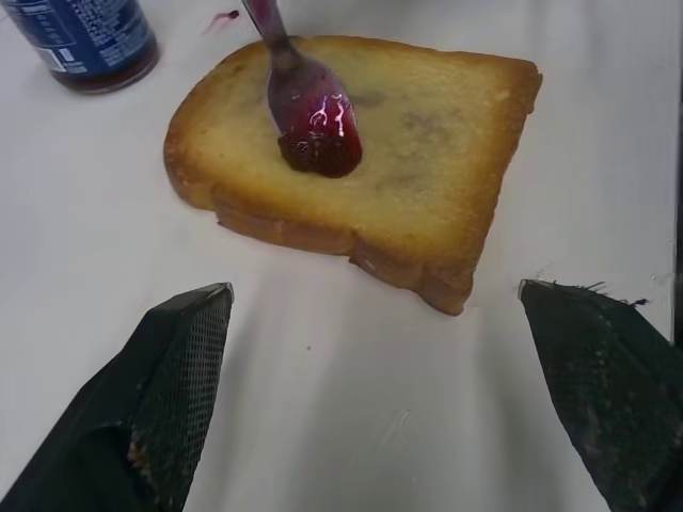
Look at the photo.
Operator: Report the point-to-point distance between the bread slice at <440, 114> and the spoon at <312, 111>. (in cm) No need to be exact.
Robot: 5
Operator: Check whether the width of the jam drop at <321, 144> is under 1 centimetre. True or false?
Robot: false
